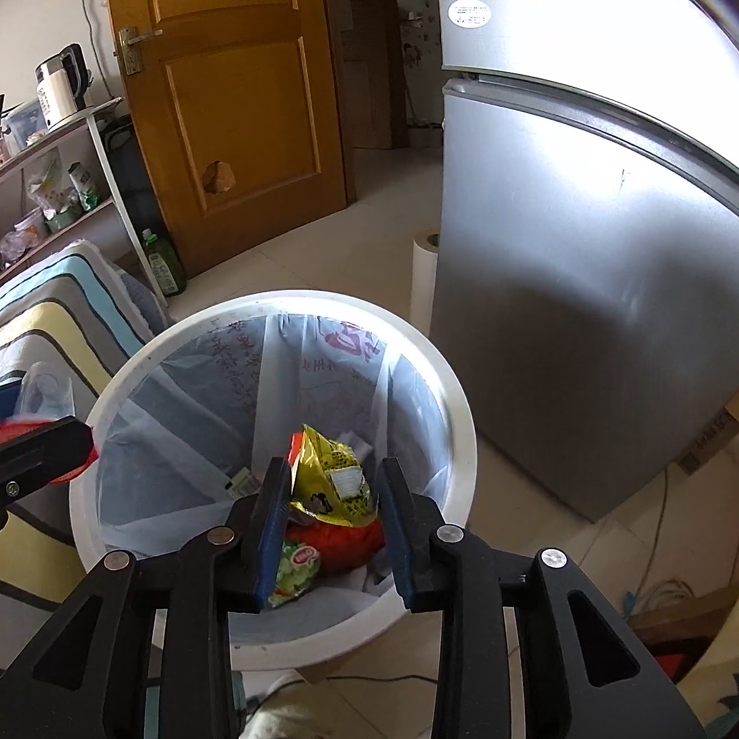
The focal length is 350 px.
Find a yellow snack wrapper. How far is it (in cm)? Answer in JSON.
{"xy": [332, 491], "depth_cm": 10.2}
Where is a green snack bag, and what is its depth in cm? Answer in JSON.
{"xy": [300, 560], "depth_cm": 23.6}
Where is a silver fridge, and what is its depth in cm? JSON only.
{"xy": [613, 281], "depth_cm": 27.4}
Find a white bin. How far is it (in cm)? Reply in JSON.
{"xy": [332, 362], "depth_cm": 27.1}
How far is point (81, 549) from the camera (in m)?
0.138
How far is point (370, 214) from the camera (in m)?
1.388
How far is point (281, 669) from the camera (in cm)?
10.3
